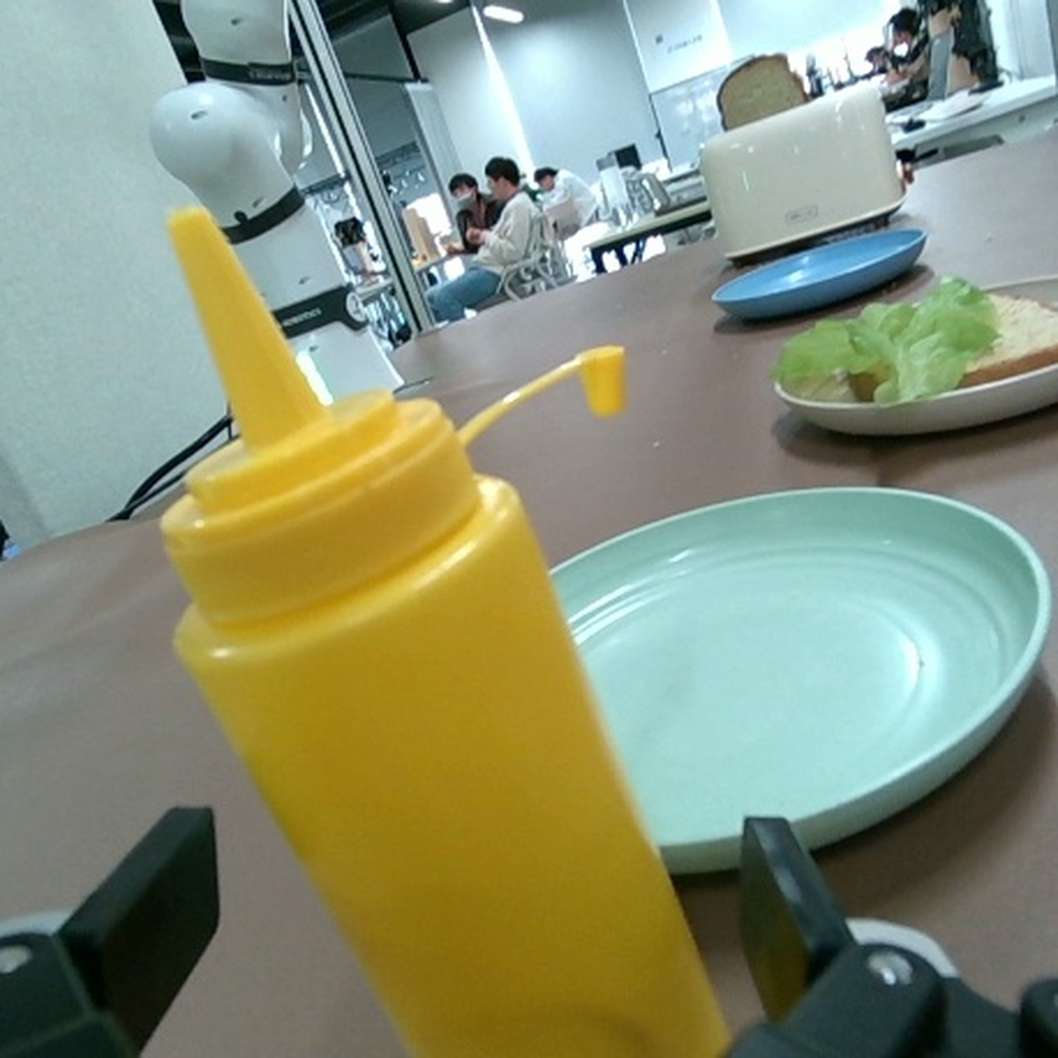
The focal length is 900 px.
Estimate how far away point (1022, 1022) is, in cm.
9.7
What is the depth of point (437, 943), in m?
0.109
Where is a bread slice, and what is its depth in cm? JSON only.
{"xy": [1040, 336], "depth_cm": 45.2}
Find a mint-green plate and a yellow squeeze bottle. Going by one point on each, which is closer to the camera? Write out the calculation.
Mint-green plate: at (805, 654), depth ~ 29.4 cm
Yellow squeeze bottle: at (373, 641), depth ~ 9.5 cm
Compare the depths: 9.5 < 29.4
Closer: yellow squeeze bottle
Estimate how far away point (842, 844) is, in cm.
22.1
